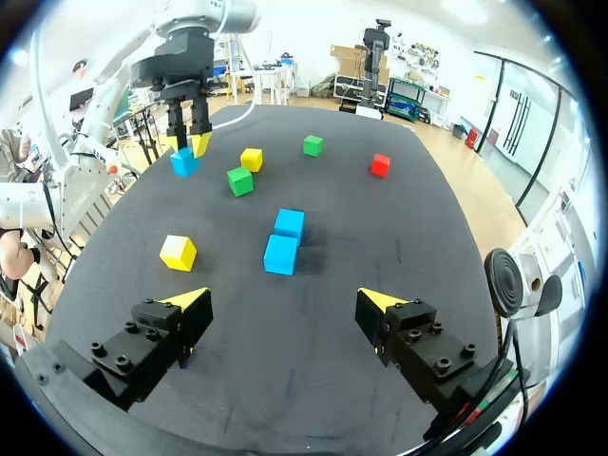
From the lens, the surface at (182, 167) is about 0.25 m away.
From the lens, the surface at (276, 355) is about 0.16 m away.
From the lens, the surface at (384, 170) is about 0.33 m away.
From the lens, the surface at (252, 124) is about 0.49 m away.
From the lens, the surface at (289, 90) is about 3.01 m away.
